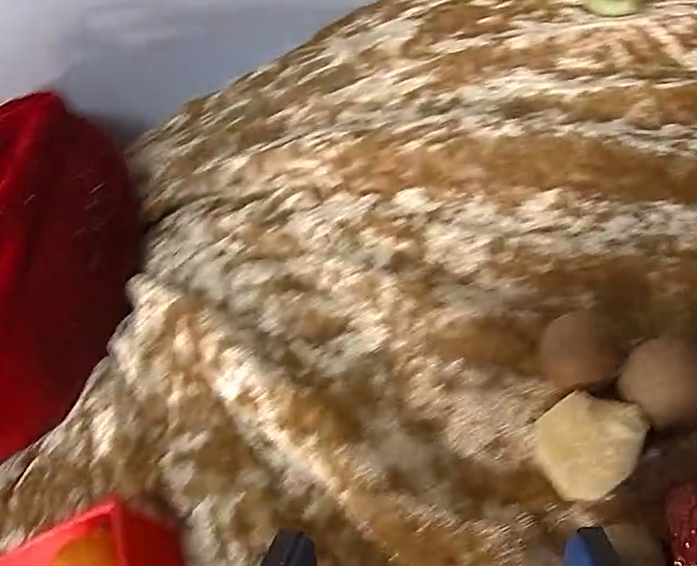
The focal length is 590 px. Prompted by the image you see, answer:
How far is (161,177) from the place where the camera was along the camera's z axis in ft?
0.865

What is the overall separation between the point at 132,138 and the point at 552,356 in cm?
27.2

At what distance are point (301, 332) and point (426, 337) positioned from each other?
0.041 m

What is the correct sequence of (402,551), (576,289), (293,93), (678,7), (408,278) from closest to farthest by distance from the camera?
(402,551) < (576,289) < (408,278) < (678,7) < (293,93)

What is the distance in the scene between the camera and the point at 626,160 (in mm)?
161

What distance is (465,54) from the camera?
22.4 centimetres

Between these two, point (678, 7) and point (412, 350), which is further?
point (678, 7)

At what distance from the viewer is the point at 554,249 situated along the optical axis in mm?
165

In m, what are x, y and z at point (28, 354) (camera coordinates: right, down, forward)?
(-0.121, 0.021, 0.196)

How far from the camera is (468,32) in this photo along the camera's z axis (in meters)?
0.244

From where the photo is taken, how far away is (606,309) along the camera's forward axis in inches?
5.90

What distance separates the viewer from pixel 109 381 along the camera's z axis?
208 millimetres

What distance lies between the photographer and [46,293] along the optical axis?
0.199 meters

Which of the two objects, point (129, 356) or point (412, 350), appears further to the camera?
point (129, 356)

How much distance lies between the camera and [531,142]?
6.88 inches

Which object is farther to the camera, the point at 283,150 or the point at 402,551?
the point at 283,150

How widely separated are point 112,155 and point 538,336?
201 millimetres

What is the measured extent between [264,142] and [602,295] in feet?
0.482

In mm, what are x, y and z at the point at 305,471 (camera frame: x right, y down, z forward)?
(-13, 51, 156)

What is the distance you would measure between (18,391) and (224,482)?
0.323 feet

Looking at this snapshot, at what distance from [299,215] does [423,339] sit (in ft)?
0.243

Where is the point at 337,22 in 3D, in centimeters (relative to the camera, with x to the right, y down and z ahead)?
(-1.0, -14.1, 29.6)

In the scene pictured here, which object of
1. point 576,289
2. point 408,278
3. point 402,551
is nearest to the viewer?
point 402,551
